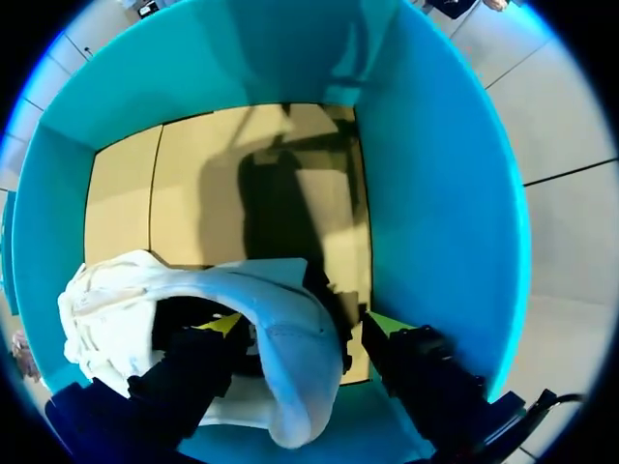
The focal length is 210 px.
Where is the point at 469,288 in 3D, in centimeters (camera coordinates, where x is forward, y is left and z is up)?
(6.2, -6.6, -2.1)

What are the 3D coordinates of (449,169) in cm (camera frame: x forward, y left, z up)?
(7.1, -6.3, 3.0)

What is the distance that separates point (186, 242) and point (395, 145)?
185 mm

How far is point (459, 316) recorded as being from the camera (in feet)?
0.217

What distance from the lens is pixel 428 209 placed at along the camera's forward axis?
91mm

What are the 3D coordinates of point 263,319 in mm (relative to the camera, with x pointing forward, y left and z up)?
(67, 16, -29)

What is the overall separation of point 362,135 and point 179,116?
195 millimetres

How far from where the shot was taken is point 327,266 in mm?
169

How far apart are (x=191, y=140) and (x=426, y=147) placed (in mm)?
204

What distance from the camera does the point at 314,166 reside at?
17.3cm

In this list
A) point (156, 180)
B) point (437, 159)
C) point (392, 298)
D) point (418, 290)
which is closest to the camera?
point (437, 159)

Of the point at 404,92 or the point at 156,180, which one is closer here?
the point at 404,92

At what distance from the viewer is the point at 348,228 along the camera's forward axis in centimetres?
17.2

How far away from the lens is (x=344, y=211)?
17.3cm

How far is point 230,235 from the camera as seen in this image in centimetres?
16.5

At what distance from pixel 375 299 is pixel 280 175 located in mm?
135

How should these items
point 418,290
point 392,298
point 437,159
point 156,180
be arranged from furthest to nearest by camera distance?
point 156,180 → point 392,298 → point 418,290 → point 437,159

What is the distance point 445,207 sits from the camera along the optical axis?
0.256 feet

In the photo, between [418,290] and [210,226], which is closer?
[418,290]

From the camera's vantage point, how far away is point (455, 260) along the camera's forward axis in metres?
0.073

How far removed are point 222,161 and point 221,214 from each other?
5.0cm

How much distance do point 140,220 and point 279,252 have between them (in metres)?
0.152
